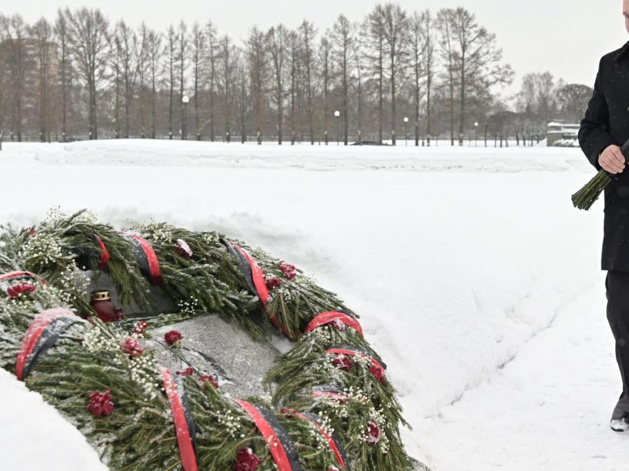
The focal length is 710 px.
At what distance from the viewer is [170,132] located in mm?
46589

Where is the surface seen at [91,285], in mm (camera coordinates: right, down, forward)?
(-1144, 259, 3676)

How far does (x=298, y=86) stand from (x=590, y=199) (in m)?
44.4

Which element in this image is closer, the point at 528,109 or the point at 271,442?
the point at 271,442

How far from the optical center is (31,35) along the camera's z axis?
49.2 meters

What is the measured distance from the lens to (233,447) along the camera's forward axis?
2344 mm

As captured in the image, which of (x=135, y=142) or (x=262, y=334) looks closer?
(x=262, y=334)

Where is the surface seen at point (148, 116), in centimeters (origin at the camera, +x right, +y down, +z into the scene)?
(-1048, -753, 4503)

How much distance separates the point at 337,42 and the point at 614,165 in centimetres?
4232

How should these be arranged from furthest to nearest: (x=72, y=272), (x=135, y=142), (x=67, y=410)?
(x=135, y=142)
(x=72, y=272)
(x=67, y=410)

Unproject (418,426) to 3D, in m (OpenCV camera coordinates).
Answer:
(0.53, 0.98, 3.60)

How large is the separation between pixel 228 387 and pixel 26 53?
5022cm

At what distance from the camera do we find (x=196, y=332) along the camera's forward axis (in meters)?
3.49

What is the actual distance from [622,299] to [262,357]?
184 cm

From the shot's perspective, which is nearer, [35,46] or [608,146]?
[608,146]

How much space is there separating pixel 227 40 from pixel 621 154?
4851 cm

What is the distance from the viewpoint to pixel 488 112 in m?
47.2

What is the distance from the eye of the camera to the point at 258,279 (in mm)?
3752

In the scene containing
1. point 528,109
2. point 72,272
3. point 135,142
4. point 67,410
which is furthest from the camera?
point 528,109

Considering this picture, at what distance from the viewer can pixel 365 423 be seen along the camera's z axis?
9.16 feet

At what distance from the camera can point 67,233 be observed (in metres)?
3.68

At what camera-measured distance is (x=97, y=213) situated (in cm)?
443

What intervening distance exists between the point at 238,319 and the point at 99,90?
45.0m
